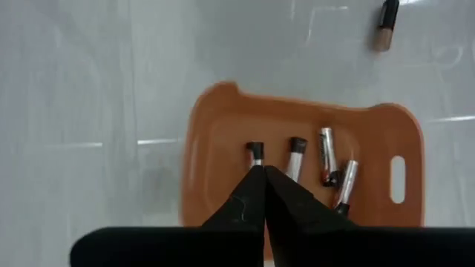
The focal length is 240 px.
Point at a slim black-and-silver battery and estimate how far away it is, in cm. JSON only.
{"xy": [330, 173], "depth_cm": 20.3}
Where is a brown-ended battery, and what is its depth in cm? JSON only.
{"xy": [383, 38], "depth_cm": 22.5}
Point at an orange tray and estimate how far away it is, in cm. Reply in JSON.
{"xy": [236, 118], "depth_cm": 20.0}
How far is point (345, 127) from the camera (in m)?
0.209
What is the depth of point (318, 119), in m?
0.204
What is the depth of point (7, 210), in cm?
17.7
